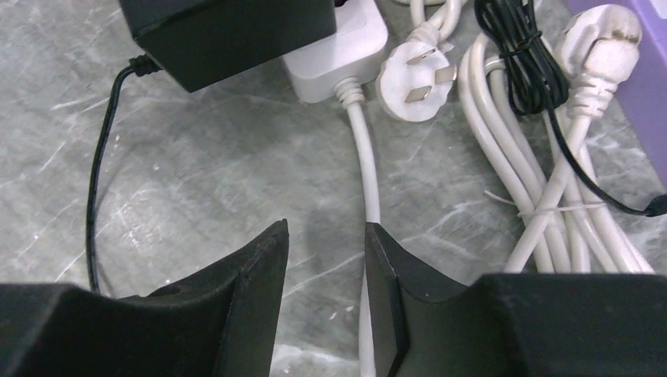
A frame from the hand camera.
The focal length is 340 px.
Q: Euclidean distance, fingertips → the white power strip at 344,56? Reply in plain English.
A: From the fingertips, the distance to the white power strip at 344,56 comes to 7.8cm.
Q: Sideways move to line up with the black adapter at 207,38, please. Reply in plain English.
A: Lining my fingers up with the black adapter at 207,38 takes a sideways move of 4.2cm to the left.
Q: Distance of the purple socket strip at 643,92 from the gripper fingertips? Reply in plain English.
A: The purple socket strip at 643,92 lies roughly 17.2cm from the fingertips.
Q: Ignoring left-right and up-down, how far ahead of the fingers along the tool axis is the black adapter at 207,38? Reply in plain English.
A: The fingertips would draw even with the black adapter at 207,38 after a forward move of 3.8cm.
